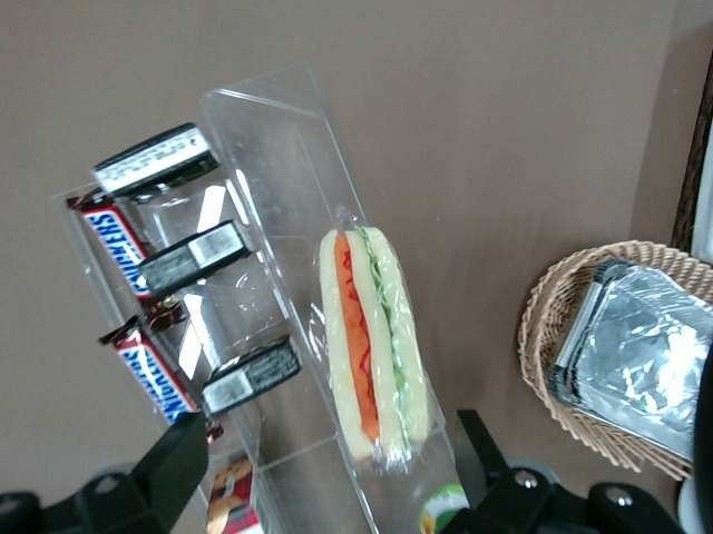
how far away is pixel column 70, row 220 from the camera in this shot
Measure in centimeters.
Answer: 41.6 centimeters
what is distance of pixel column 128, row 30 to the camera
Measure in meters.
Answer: 0.414 meters
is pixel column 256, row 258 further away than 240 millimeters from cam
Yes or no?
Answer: Yes
